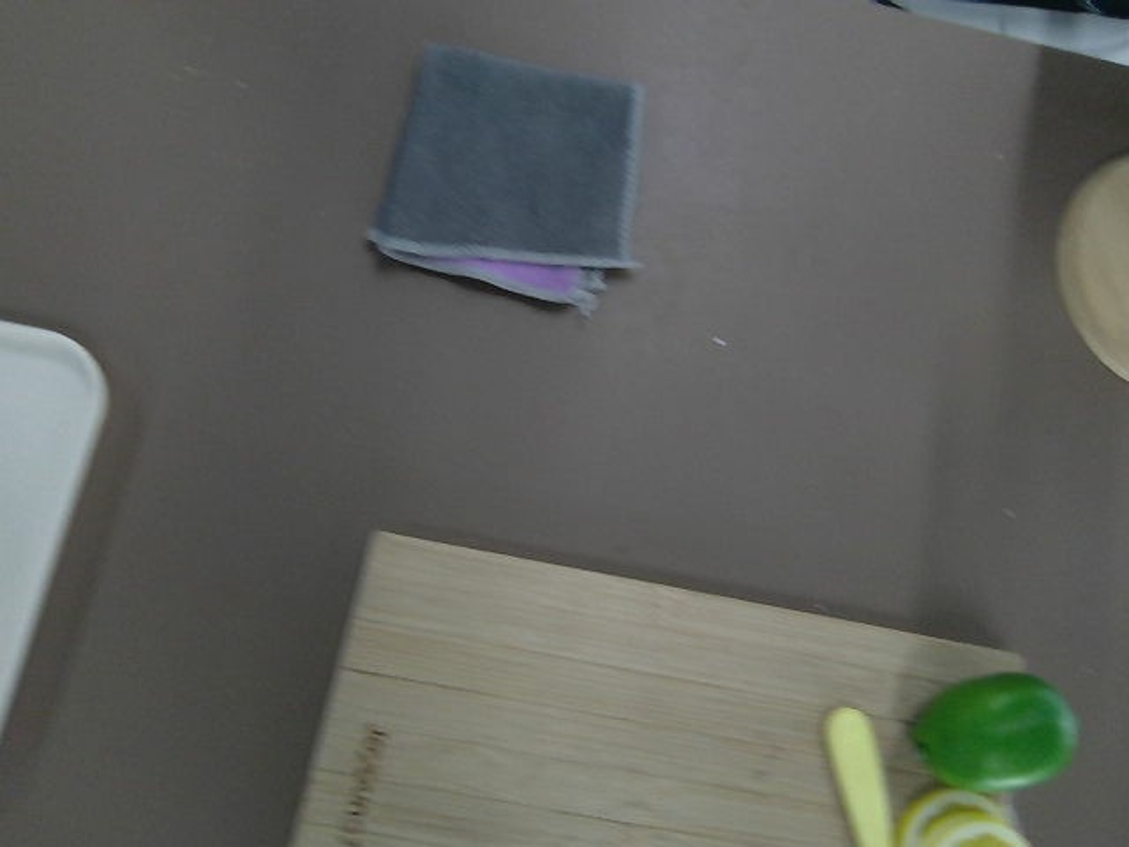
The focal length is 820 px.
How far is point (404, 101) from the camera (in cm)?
44.1
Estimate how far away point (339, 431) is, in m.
0.408
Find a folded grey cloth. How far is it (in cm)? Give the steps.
Pixel: (512, 168)
Opposite edges: (398, 142), (633, 205)
Apparent size = √((633 − 398)² + (205 − 142)²) = 243 px
Real size ≈ 12.8 cm
Distance = focal length × real size / apparent size = 820 × 12.8 / 243 = 43.2 cm
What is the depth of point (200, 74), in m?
0.431
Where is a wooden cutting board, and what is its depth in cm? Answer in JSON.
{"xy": [620, 706], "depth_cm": 38.3}
